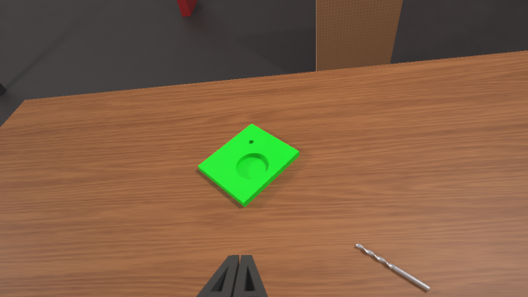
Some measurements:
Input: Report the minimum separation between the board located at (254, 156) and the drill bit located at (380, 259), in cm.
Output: 11.2 centimetres
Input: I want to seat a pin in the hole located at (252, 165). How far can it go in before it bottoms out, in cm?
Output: 0.7 centimetres
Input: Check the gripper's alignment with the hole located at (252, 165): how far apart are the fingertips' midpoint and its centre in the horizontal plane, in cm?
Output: 17.9 centimetres
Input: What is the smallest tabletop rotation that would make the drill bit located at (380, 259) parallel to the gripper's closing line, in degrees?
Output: 40°
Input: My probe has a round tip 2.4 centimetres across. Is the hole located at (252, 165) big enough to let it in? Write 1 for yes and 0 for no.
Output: 1
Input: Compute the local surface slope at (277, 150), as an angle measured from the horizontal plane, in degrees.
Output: 0°
